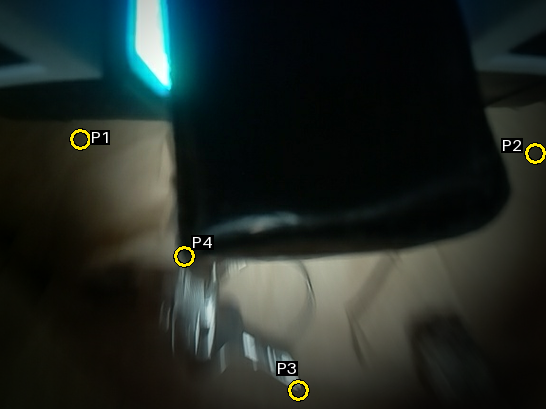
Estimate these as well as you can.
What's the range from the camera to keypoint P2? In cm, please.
around 14.4 centimetres
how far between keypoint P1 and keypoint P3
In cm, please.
around 14.9 centimetres
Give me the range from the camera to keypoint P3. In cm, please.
around 13.7 centimetres
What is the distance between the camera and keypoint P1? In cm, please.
around 13.8 centimetres
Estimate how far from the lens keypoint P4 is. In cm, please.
around 14.1 centimetres
